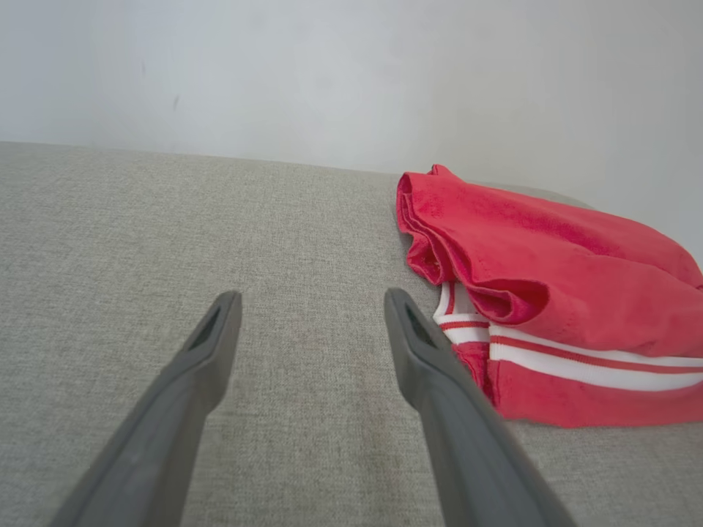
* **line length the surface at (513,236) to the surface at (293,99):** 13 inches
* **viewer distance to the surface at (279,389):** 5 inches
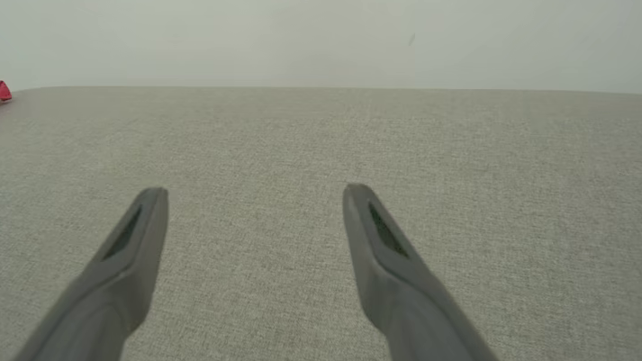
* **line length the surface at (364,243) to the surface at (558,169):** 9 inches
* **viewer distance to the surface at (364,243):** 4 inches
